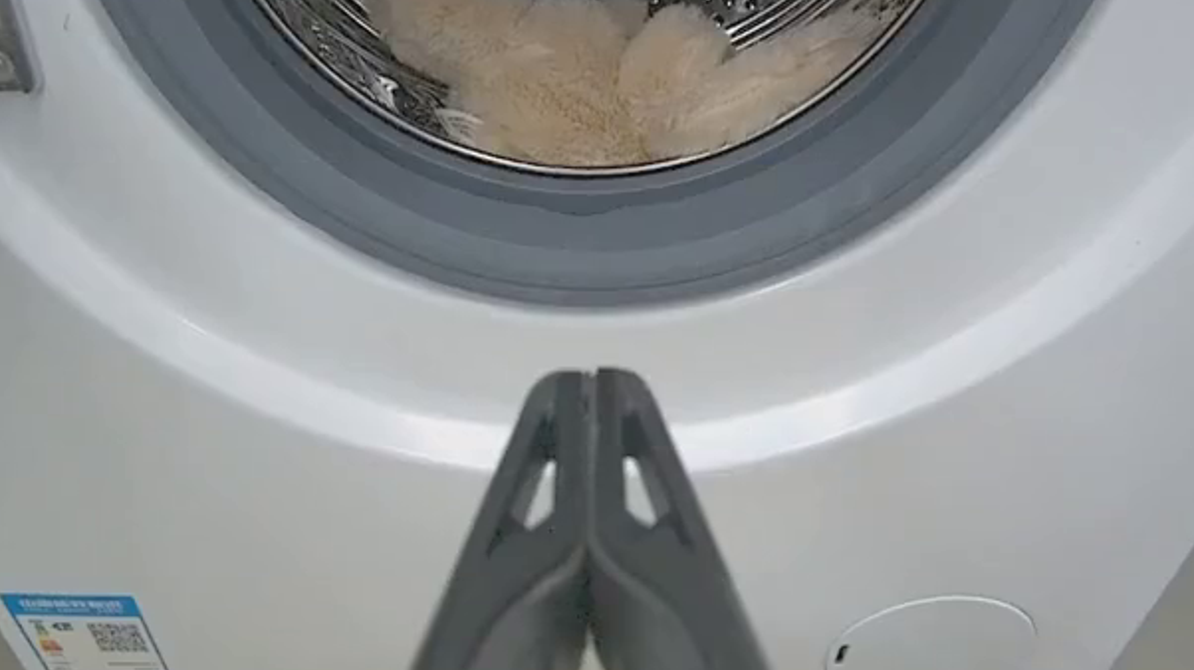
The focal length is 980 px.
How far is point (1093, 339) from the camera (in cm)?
38.7
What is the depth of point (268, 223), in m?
0.37
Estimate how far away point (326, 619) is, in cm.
50.2
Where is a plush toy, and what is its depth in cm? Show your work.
Position in the image: (596, 86)
Edge pixels: (389, 45), (799, 104)
Apparent span = sqrt((799 - 389)^2 + (104 - 45)^2) = 414 px
Real span ≈ 20.4 cm
Depth = focal length * real span / apparent span = 980 * 20.4 / 414 = 48.3 cm
